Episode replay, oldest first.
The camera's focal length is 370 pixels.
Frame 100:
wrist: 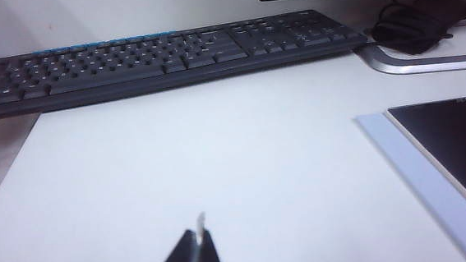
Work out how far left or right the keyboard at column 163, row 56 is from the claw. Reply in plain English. Measured left/right from the fingertips, the keyboard at column 163, row 56 sits 0.07 m to the left.
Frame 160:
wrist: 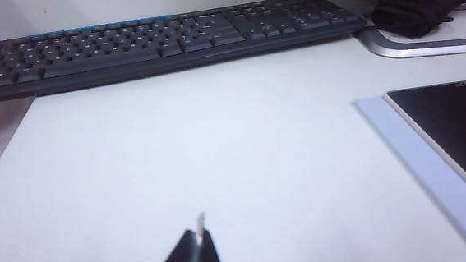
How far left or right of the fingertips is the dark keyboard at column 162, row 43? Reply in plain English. The off-center distance of the dark keyboard at column 162, row 43 from the gripper centerline is 0.07 m to the left.
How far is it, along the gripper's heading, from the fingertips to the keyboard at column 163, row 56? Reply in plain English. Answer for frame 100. The remaining forward travel before the fingers are even with the keyboard at column 163, row 56 is 0.32 m.
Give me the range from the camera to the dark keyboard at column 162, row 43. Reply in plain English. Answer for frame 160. Looking through the camera, the dark keyboard at column 162, row 43 is about 0.41 m away.
